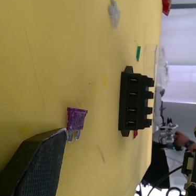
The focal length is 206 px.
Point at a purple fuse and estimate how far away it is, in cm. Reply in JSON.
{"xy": [76, 118], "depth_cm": 12.9}
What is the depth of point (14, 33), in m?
0.081
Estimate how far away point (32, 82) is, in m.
0.091
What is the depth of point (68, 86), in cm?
12.1
